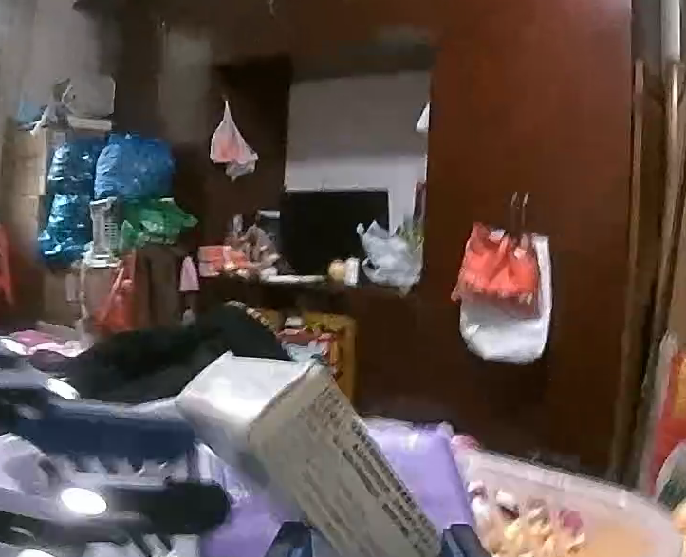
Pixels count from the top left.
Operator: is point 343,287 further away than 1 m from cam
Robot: Yes
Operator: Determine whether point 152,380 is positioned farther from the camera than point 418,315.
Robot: No
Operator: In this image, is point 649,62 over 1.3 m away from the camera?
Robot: Yes
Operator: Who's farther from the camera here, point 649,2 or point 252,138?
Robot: Point 252,138, it's more distant.
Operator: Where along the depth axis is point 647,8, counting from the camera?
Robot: I'd estimate 2.3 m.
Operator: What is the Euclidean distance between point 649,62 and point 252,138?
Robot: Best guess: 1.9 m.
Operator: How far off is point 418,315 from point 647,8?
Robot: Best guess: 1.5 m.
